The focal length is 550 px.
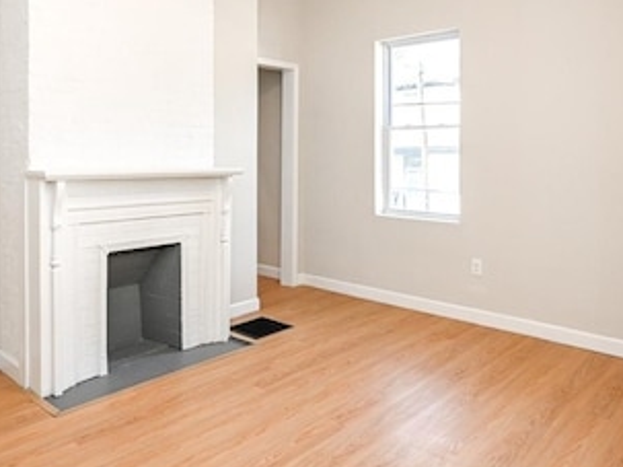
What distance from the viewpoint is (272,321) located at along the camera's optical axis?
13.8 ft

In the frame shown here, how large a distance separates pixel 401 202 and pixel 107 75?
103 inches

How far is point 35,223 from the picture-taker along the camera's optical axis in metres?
2.87

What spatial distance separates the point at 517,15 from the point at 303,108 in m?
2.05

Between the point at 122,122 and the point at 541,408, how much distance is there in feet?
9.26

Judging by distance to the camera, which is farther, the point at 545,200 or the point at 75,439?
the point at 545,200

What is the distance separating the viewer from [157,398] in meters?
2.94

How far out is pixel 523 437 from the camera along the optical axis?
8.58 feet

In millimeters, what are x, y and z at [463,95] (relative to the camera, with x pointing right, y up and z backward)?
(1137, 1054, -4134)

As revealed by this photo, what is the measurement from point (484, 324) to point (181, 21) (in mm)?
3051

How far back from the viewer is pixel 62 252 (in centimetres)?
291

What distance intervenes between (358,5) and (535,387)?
330cm

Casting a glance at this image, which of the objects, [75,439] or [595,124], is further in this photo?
[595,124]

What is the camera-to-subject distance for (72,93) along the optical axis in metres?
3.05

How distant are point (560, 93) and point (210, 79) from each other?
93.8 inches

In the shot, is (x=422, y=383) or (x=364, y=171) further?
(x=364, y=171)

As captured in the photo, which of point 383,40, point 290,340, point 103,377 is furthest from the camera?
point 383,40

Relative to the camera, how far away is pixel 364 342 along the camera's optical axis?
381 cm

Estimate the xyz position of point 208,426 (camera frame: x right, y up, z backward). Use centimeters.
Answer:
(-49, -89, -264)

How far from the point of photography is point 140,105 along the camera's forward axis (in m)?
3.40

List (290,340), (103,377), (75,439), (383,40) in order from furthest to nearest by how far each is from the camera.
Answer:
(383,40)
(290,340)
(103,377)
(75,439)

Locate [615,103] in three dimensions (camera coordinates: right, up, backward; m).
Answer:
(1.88, 0.82, -3.46)

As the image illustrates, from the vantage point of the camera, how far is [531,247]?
3.93m
